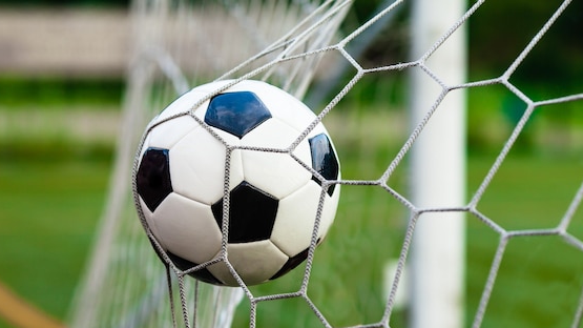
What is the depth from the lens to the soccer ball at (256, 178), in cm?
230.0
